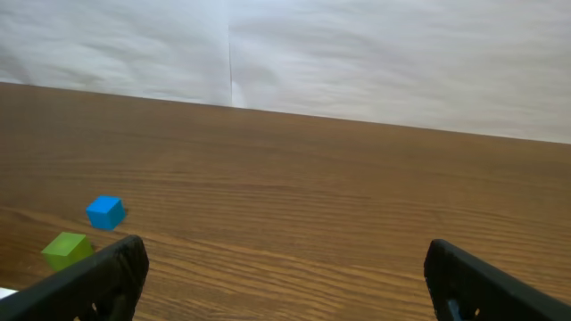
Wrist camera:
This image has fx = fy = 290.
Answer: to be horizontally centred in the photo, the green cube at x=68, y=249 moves right.
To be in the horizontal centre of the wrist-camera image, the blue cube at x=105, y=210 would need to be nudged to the right.
